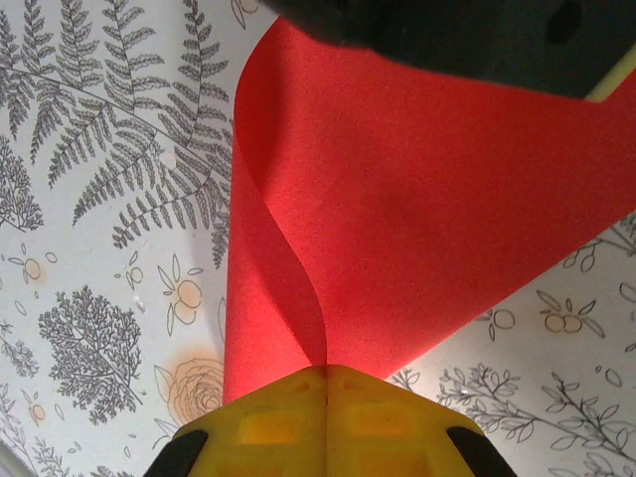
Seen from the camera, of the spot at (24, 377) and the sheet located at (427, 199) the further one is the spot at (24, 377).
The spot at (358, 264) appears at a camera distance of 121 millimeters.
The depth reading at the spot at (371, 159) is 115 millimeters.
